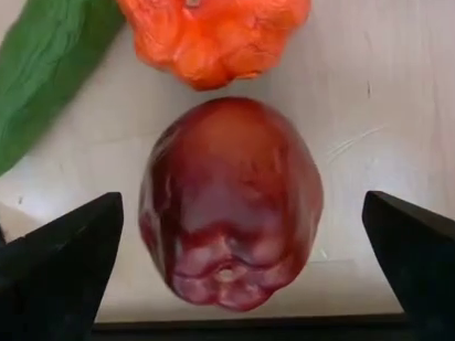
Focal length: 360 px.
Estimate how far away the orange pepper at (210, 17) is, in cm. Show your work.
Actual size ≈ 6.6 cm
Opposite edges: (126, 17), (306, 17)
Apparent size = 306 - 126 = 180 px
Distance from the camera = focal length × actual size / apparent size = 360 × 6.6 / 180 = 13.2 cm
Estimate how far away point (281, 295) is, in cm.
21.0
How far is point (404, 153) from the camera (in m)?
0.172
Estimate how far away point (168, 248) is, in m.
0.113
